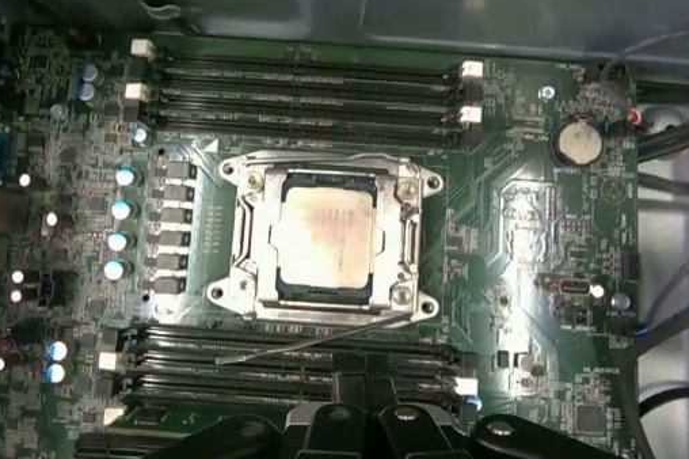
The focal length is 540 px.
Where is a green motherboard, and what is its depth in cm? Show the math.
Location: (132, 124)
Endpoints: (10, 258), (635, 244)
Size in the image = sqrt((635 - 10)^2 + (258 - 244)^2) = 625 px
Physical size ≈ 28.9 cm
Depth = focal length * physical size / size in the image = 540 * 28.9 / 625 = 25.0 cm
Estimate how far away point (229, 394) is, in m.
0.234
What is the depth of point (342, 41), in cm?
25.8
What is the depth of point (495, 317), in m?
0.243
